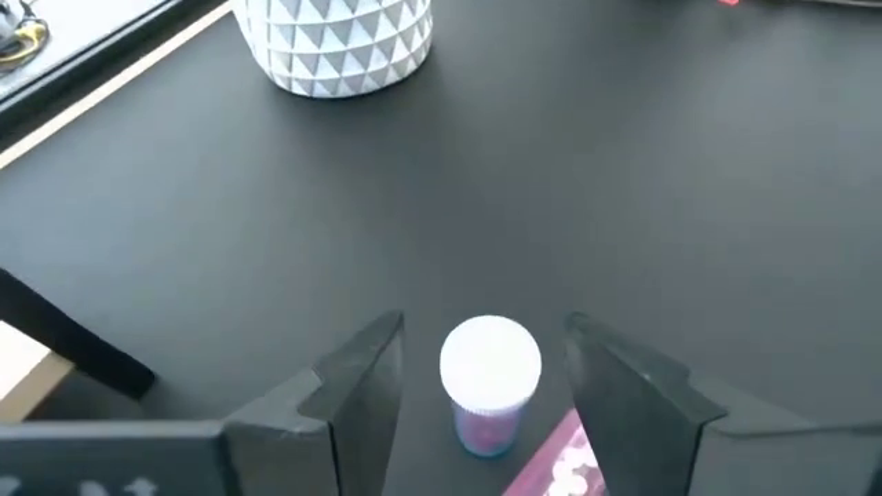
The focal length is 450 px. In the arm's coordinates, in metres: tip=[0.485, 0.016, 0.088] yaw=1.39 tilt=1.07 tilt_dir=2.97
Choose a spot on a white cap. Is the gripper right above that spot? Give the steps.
White cap: pixel (491, 358)
Spot straight below the gripper: (483, 353)
Offset right in the image: about 0.002 m
Offset up in the image: about -0.002 m
Image right, in the arm's axes = (cos(yaw), sin(yaw)) = (cos(1.39), sin(1.39)) = (0.180, 0.984)
Image up, in the arm's axes = (-sin(yaw), cos(yaw)) = (-0.984, 0.180)
Move = offset right * image right + offset up * image up = 0.002 * (0.180, 0.984) + (-0.002) * (-0.984, 0.180) = (0.002, 0.002) m
Target = tip + move = (0.485, 0.016) + (0.002, 0.002) = (0.487, 0.018) m
Length of the move = sqrt(0.002^2 + 0.002^2) = 0.003 m
Lined up (within 0.02 m)? 0.003 < 0.02, so yes
